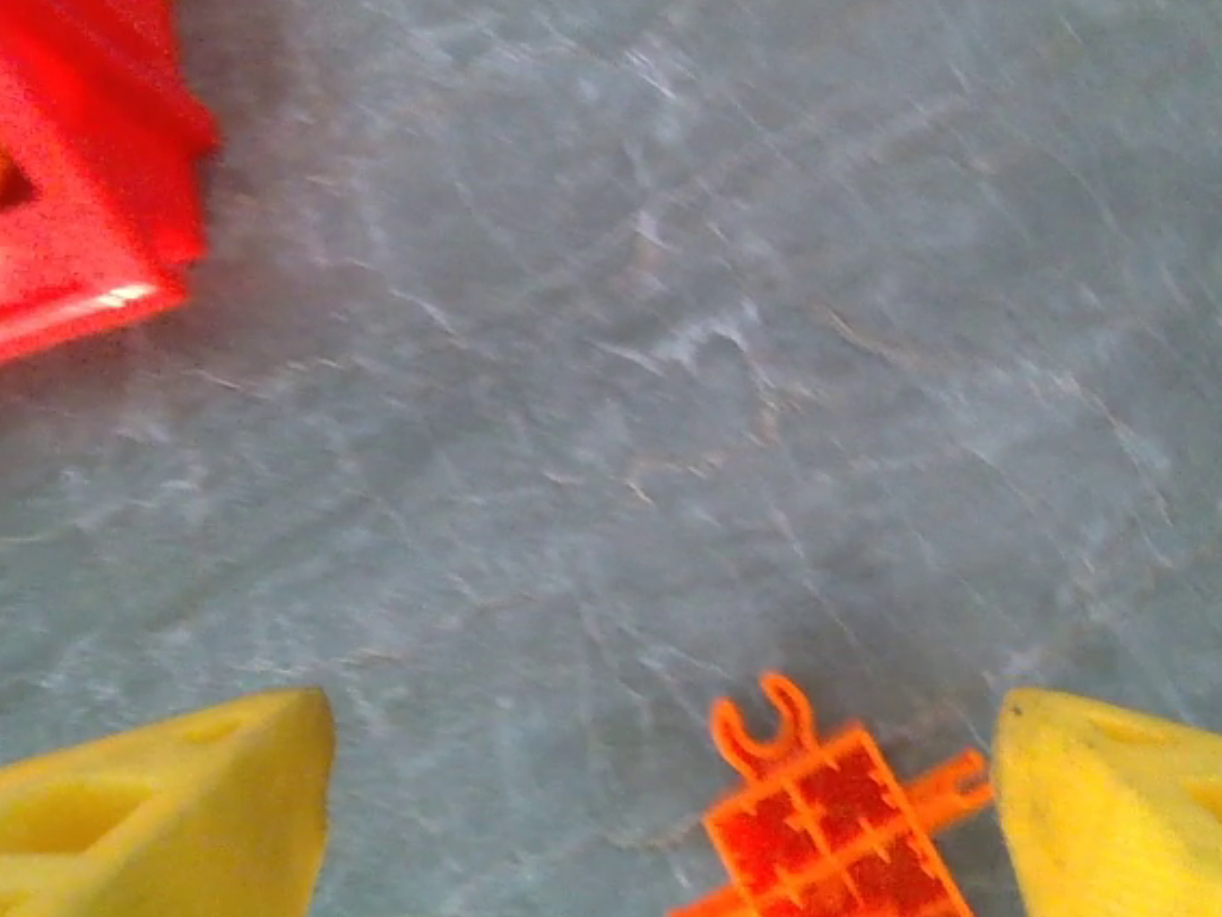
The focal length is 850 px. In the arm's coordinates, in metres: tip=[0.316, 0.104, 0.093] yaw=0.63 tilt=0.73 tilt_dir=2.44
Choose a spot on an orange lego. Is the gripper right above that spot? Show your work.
Orange lego: pixel (829, 853)
Going straight down, the gripper lands at: (748, 684)
Offset right in the picture ≈ 0.015 m
Offset up in the picture ≈ -0.026 m
Picture right, in the arm's axes = (cos(yaw), sin(yaw)) = (cos(0.63), sin(0.63)) = (0.808, 0.589)
Picture up, in the arm's axes = (-sin(yaw), cos(yaw)) = (-0.589, 0.808)
Move = offset right × picture right + offset up × picture up = 0.015 × (0.808, 0.589) + (-0.026) × (-0.589, 0.808) = (0.027, -0.012) m
New position = tip + move = (0.316, 0.104) + (0.027, -0.012) = (0.343, 0.092) m
Distance to move = √(0.027² + (-0.012)²) = 0.030 m
Lined up (within 0.02 m)? 0.030 ≥ 0.02, so no
